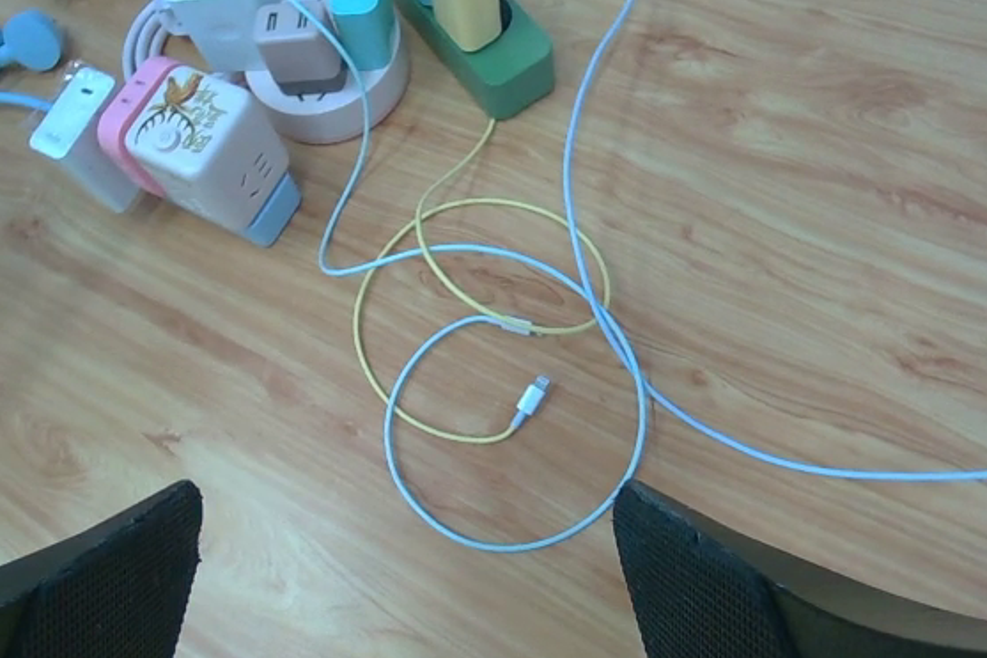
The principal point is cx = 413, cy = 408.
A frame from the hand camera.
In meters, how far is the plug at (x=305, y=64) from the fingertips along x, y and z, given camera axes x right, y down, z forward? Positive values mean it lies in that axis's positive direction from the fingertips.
(-0.060, -0.213, 0.234)

